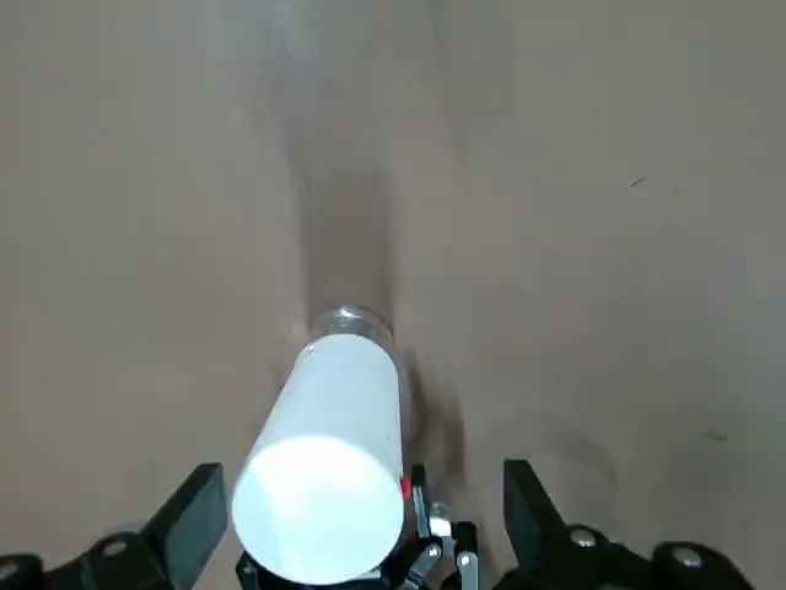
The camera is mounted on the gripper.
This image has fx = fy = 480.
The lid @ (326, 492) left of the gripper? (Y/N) Y
